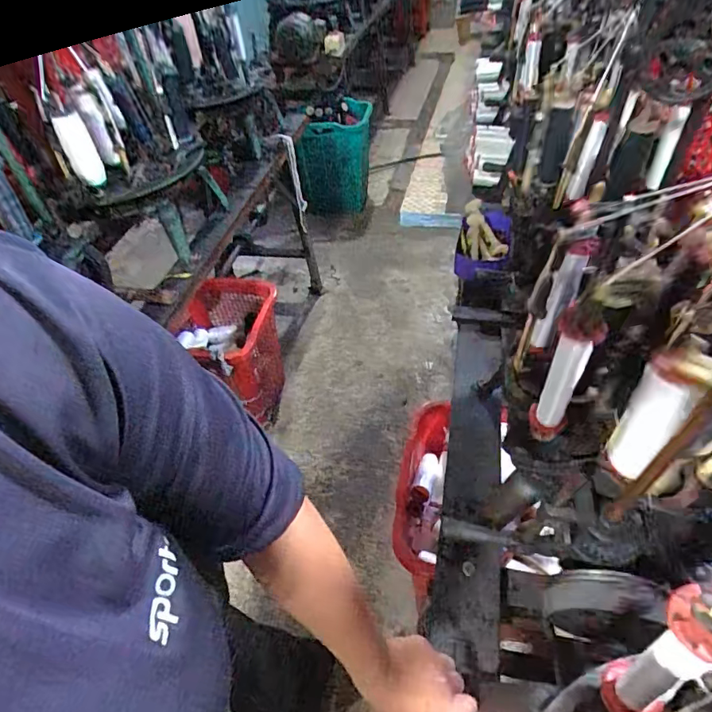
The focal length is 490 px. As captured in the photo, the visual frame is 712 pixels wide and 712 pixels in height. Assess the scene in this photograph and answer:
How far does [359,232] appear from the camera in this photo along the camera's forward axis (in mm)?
2308

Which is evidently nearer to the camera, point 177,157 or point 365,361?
point 177,157

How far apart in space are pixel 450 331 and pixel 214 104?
1.148 meters

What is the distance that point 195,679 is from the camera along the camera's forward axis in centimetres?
25.1

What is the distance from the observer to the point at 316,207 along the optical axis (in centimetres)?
232.5

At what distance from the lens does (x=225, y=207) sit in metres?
1.247

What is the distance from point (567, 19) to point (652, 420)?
97.3 cm

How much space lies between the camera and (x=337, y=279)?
2.095m

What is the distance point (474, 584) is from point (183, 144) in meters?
0.990

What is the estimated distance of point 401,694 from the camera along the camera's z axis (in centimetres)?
49.0

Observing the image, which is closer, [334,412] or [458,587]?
[458,587]

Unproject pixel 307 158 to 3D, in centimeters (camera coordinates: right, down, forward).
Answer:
(-21.5, -86.7, 214.1)

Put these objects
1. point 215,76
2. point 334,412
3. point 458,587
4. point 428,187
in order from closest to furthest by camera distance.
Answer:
point 458,587, point 215,76, point 334,412, point 428,187

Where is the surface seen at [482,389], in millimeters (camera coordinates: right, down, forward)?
(229, 61, 880)

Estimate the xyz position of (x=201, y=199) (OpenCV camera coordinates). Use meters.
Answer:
(-0.401, -0.405, 1.265)

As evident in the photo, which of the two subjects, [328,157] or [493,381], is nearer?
[493,381]

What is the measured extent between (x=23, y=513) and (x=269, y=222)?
1.798 meters

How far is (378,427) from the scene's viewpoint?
1639 millimetres

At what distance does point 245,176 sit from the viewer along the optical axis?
145.8 centimetres

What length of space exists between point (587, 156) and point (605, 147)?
2.8cm

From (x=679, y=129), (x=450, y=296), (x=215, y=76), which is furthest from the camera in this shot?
(x=450, y=296)

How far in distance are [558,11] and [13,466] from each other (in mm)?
1209

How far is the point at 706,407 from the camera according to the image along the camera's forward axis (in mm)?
373
